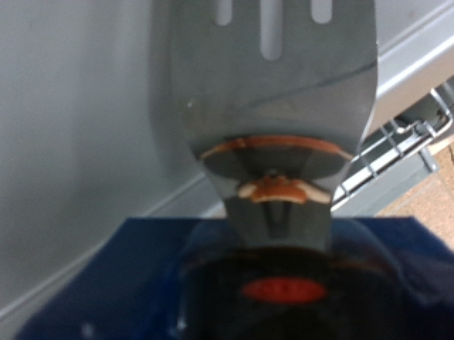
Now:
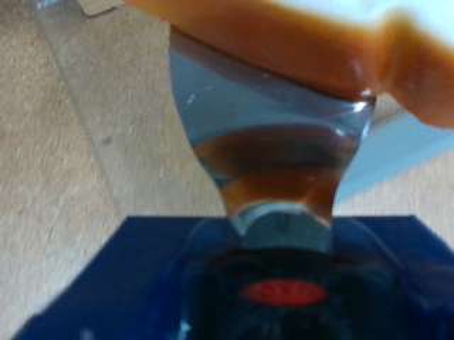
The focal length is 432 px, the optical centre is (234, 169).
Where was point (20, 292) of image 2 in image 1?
out of view
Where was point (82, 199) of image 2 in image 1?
out of view
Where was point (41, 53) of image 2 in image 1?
out of view
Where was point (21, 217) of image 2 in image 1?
out of view
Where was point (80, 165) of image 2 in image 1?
out of view
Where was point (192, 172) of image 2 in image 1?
out of view
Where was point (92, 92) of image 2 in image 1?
out of view
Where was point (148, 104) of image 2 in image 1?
out of view
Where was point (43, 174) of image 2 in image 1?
out of view
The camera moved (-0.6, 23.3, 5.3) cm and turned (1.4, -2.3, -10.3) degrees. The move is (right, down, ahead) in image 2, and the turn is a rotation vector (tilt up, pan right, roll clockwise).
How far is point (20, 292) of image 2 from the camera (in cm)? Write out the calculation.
In image 1: out of view, so can't triangulate
Depth by eye ≈ 25.8 cm
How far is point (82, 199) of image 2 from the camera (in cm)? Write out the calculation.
In image 1: out of view, so can't triangulate
Depth by eye ≈ 26.8 cm
